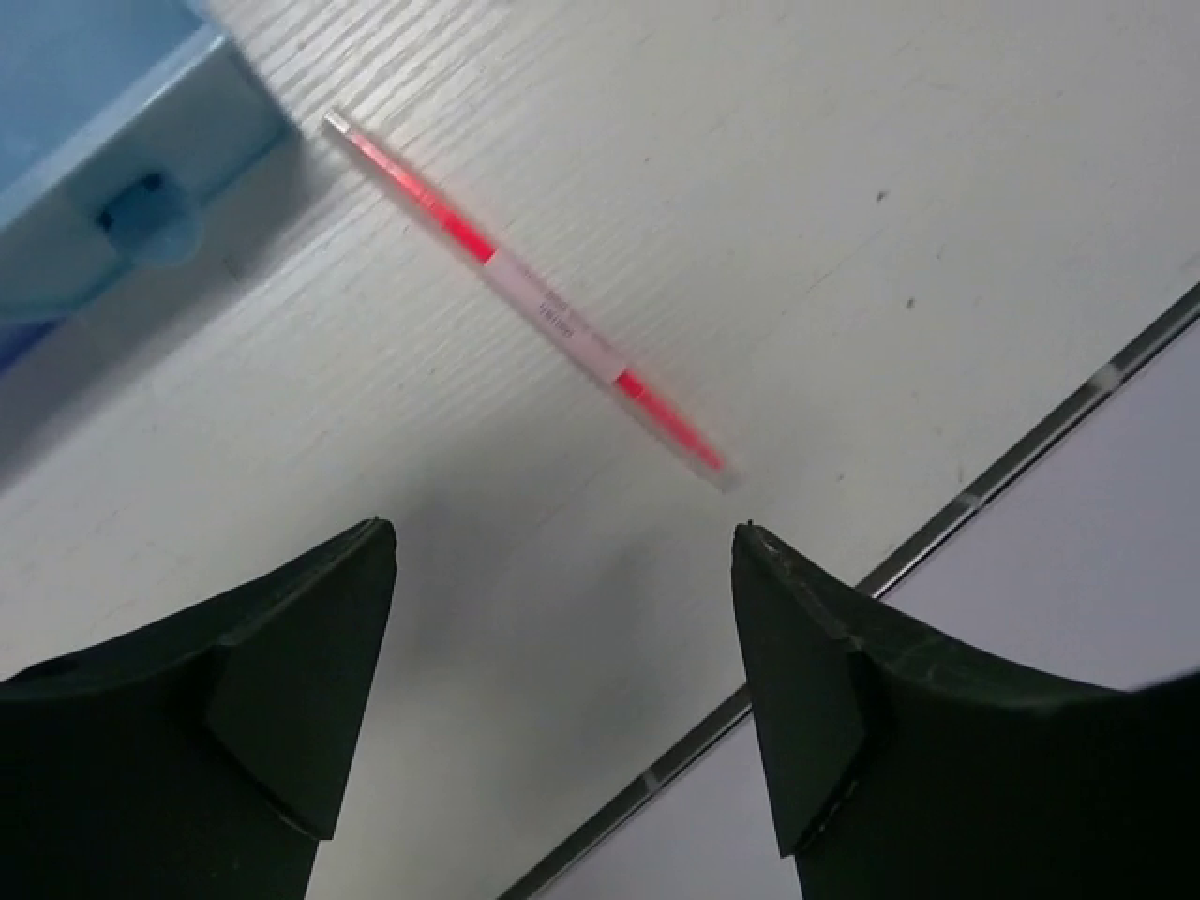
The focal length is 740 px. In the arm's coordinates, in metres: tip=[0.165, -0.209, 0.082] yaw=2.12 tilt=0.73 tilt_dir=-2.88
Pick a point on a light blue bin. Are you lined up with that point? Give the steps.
Light blue bin: pixel (135, 111)
Going straight down, the gripper lands at: (511, 468)
Offset right in the picture ≈ -0.069 m
Offset up in the picture ≈ 0.076 m
Picture right, in the arm's axes = (cos(yaw), sin(yaw)) = (cos(2.12), sin(2.12)) = (-0.522, 0.853)
Picture up, in the arm's axes = (-sin(yaw), cos(yaw)) = (-0.853, -0.522)
Move = offset right · picture right + offset up · picture up = -0.069 · (-0.522, 0.853) + 0.076 · (-0.853, -0.522) = (-0.029, -0.099) m
Target = tip + move = (0.165, -0.209) + (-0.029, -0.099) = (0.136, -0.308) m
Distance to move = √((-0.029)² + (-0.099)²) = 0.103 m
Lined up (within 0.02 m)? 0.103 ≥ 0.02, so no
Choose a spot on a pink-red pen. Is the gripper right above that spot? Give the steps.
Pink-red pen: pixel (501, 270)
Going straight down, the gripper lands at: (511, 468)
Offset right in the picture ≈ -0.002 m
Offset up in the picture ≈ 0.056 m
Picture right, in the arm's axes = (cos(yaw), sin(yaw)) = (cos(2.12), sin(2.12)) = (-0.522, 0.853)
Picture up, in the arm's axes = (-sin(yaw), cos(yaw)) = (-0.853, -0.522)
Move = offset right · picture right + offset up · picture up = -0.002 · (-0.522, 0.853) + 0.056 · (-0.853, -0.522) = (-0.047, -0.031) m
Target = tip + move = (0.165, -0.209) + (-0.047, -0.031) = (0.118, -0.240) m
Distance to move = √((-0.047)² + (-0.031)²) = 0.056 m
Lined up (within 0.02 m)? 0.056 ≥ 0.02, so no
